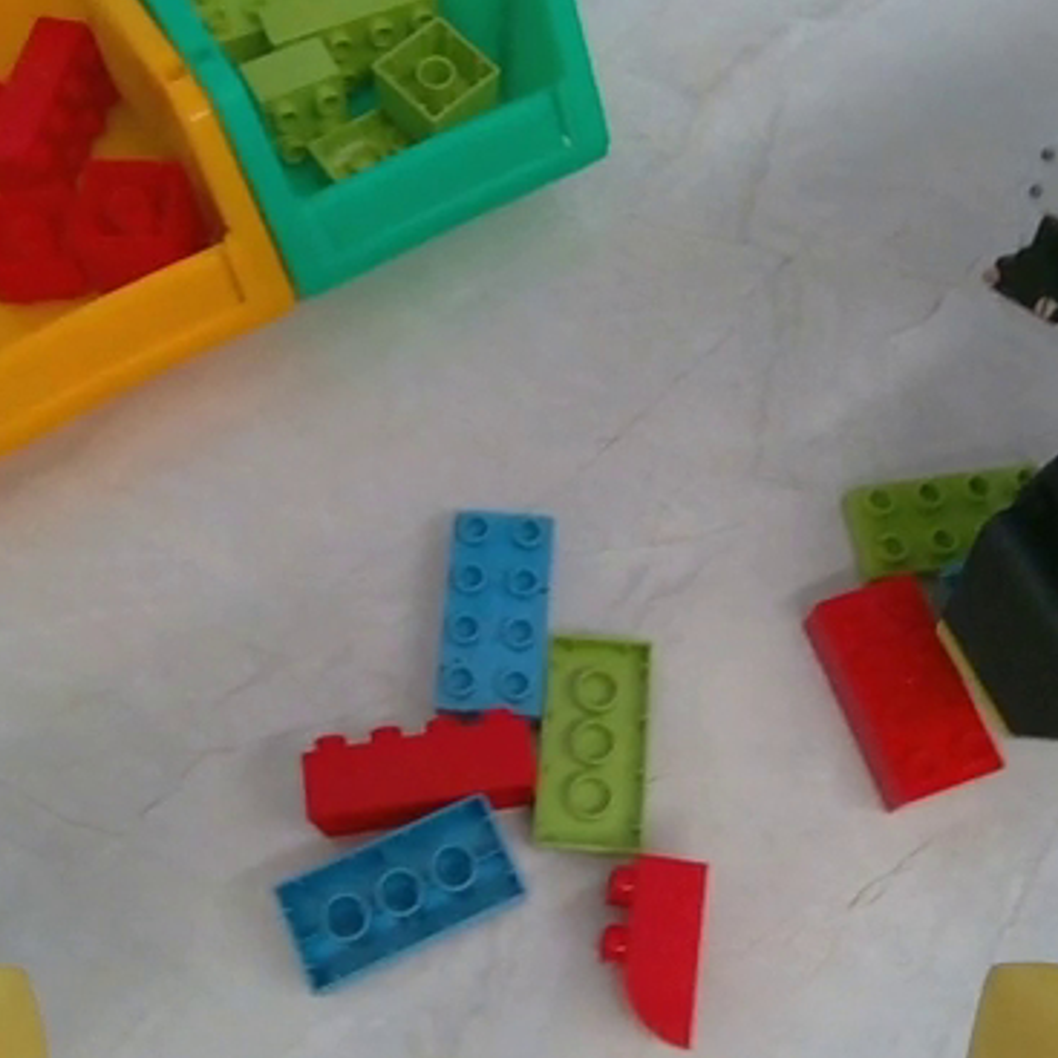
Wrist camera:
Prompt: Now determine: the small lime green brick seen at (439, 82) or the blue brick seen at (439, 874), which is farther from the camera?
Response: The small lime green brick is the more distant one.

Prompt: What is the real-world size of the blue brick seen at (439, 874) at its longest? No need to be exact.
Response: Maybe 6 cm.

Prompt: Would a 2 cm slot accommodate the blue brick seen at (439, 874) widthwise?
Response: No

